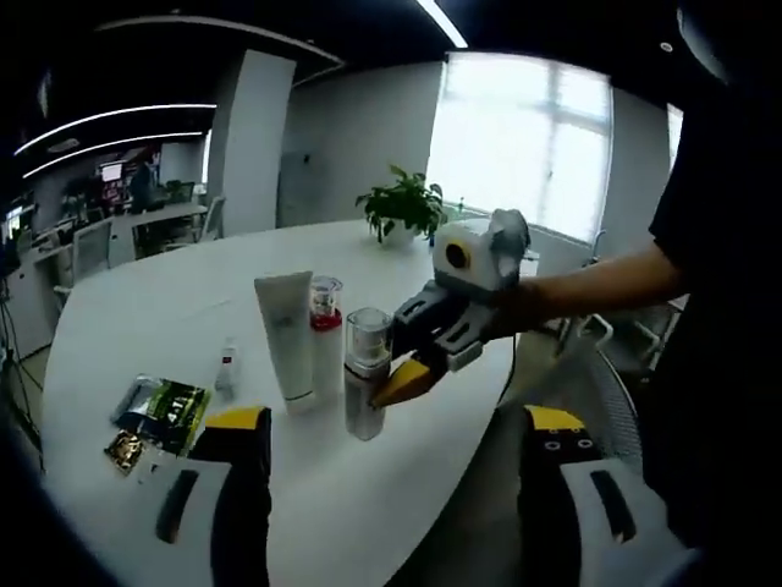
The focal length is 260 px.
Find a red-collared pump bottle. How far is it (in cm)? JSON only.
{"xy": [324, 321], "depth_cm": 27.3}
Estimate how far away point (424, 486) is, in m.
0.225
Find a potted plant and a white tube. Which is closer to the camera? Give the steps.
Potted plant: pixel (405, 206), depth ≈ 99.3 cm
White tube: pixel (285, 341), depth ≈ 24.4 cm
Comparison: 24.4 < 99.3
Closer: white tube
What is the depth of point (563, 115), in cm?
153.7
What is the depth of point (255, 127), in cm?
212.8
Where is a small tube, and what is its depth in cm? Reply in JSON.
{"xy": [226, 362], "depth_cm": 30.6}
